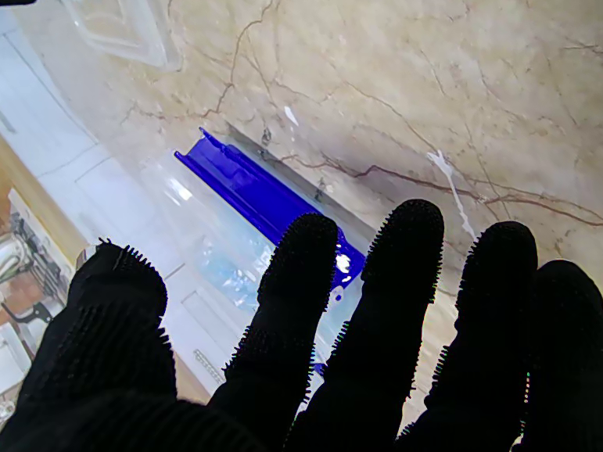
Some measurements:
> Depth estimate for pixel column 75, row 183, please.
794 millimetres
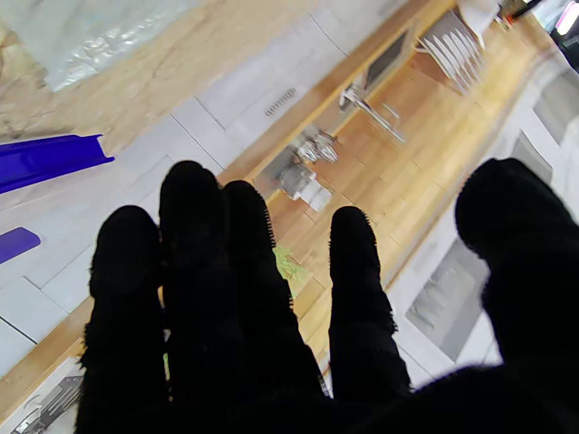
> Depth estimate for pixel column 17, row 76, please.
198 millimetres
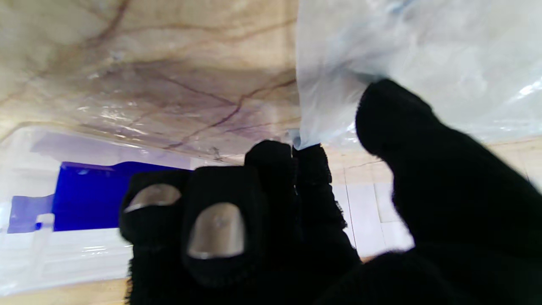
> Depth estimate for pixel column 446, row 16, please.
61 millimetres
